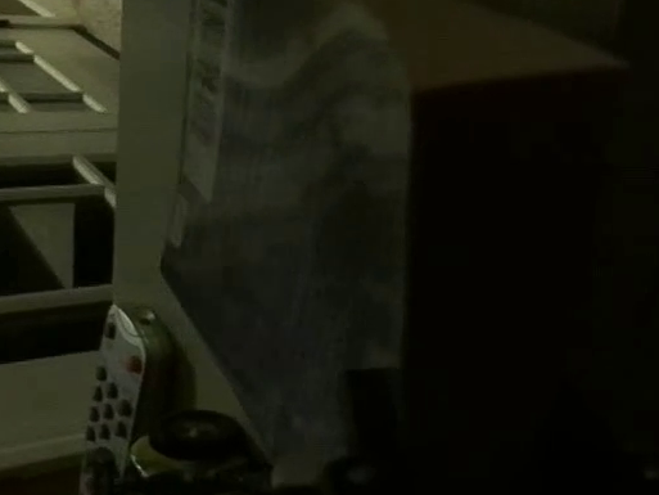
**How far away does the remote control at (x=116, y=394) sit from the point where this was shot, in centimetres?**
39.1 cm.

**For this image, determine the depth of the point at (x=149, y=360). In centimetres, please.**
36.8 cm.

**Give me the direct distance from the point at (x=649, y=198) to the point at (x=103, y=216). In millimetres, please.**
1292 mm.

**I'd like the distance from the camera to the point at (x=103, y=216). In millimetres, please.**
1425 mm.

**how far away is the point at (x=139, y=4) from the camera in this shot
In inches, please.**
14.5 in.

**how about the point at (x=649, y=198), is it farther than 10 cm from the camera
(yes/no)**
Yes.

